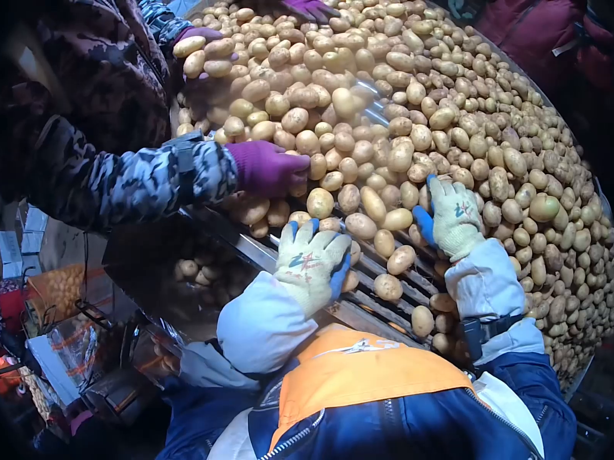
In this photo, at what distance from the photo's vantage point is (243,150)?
31.2 centimetres

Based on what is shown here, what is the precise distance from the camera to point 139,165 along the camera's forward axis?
225 millimetres

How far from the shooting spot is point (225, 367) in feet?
0.873

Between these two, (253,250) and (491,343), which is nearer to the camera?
(491,343)

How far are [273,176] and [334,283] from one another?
18.0 cm

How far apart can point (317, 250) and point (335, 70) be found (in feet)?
1.250

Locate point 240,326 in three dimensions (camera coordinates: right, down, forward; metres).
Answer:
(-0.088, 0.127, 0.285)

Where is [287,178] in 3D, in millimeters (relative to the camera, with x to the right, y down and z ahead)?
(-30, -79, 358)

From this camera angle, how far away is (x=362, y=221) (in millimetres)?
408

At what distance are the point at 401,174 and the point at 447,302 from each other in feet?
0.878

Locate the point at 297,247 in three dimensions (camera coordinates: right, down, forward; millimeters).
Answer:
(-15, 26, 348)

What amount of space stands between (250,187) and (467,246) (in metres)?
0.345

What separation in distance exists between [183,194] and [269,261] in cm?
18.1

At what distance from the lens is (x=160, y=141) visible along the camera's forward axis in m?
0.389

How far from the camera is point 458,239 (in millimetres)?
313

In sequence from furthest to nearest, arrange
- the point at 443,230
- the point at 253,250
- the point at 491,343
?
the point at 253,250 > the point at 443,230 > the point at 491,343

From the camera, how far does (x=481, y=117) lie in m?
0.402

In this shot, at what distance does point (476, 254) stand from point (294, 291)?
10.50 inches

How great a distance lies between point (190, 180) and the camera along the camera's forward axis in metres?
0.272

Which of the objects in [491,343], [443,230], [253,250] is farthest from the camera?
[253,250]

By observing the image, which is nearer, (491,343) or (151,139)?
(491,343)

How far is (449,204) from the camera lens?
1.070 feet
